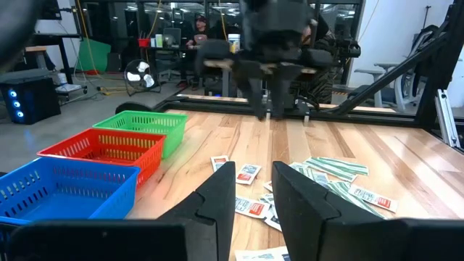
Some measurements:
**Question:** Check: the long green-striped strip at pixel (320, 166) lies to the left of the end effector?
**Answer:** No

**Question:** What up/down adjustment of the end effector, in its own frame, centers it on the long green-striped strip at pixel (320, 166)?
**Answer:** 15.1 cm down.

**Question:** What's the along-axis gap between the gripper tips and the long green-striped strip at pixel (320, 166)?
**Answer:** Approximately 29.0 cm.

